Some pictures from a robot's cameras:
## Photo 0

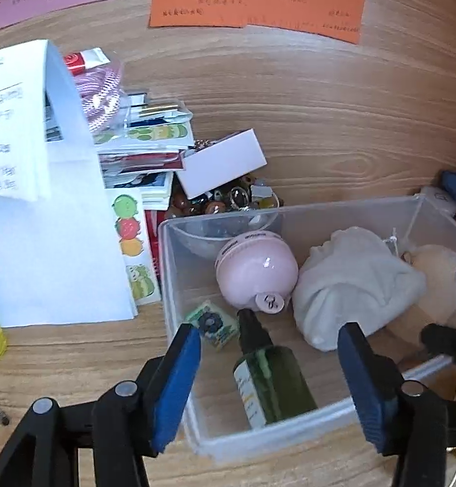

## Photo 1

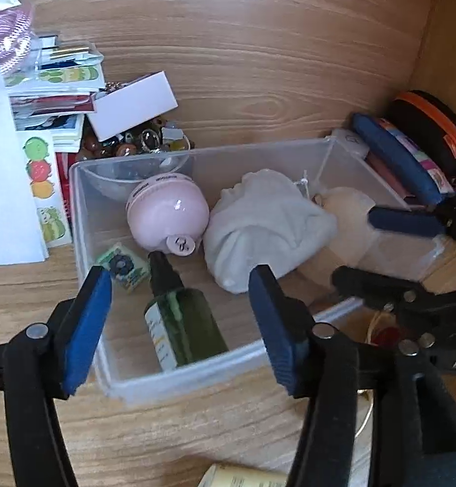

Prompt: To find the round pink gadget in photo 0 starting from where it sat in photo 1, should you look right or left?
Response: right

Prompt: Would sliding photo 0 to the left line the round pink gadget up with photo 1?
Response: yes

